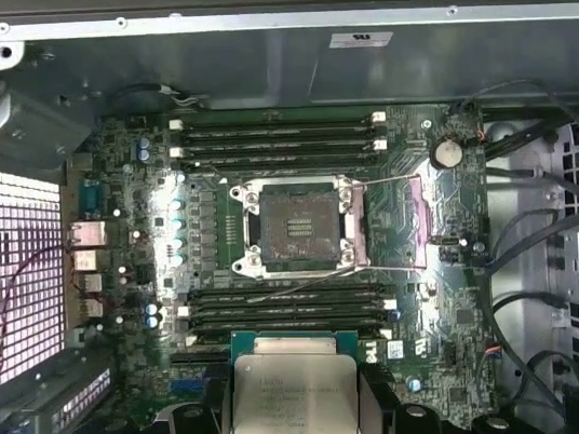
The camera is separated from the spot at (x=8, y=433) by 20.0 centimetres.
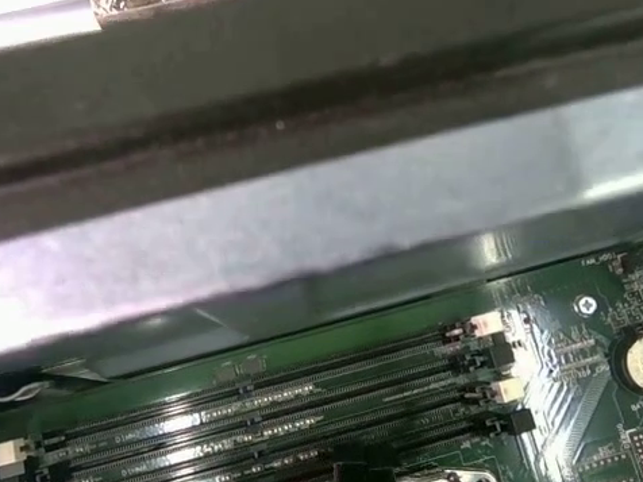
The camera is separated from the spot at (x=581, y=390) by 17.6 centimetres.
